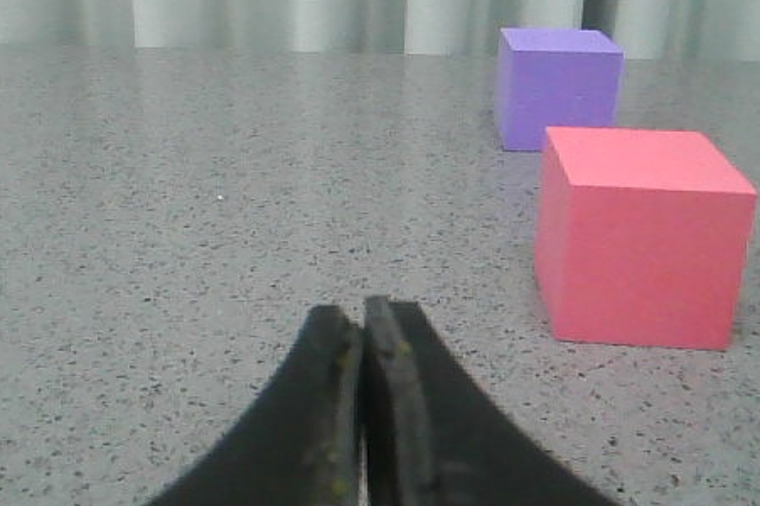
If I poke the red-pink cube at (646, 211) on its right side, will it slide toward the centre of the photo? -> Yes
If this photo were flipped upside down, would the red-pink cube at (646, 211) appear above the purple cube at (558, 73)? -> Yes
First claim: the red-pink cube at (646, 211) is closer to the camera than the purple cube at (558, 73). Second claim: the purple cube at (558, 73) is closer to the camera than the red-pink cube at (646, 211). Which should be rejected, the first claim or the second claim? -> The second claim
